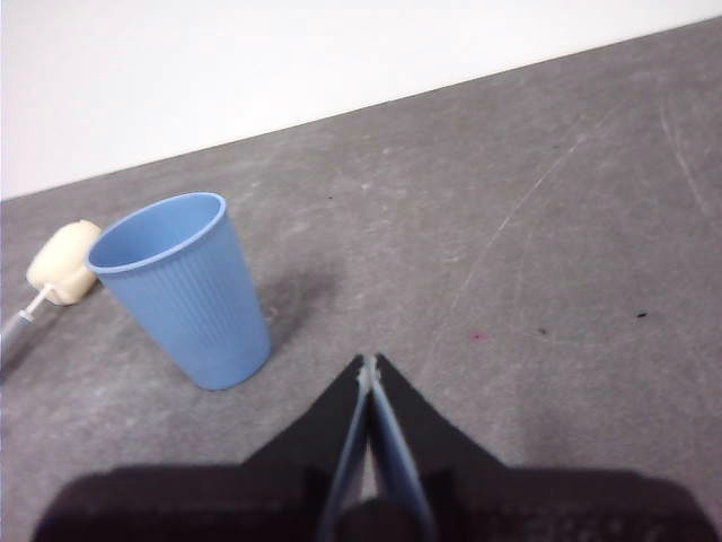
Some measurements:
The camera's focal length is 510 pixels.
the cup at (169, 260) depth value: 26.3 cm
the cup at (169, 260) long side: 12.0 cm
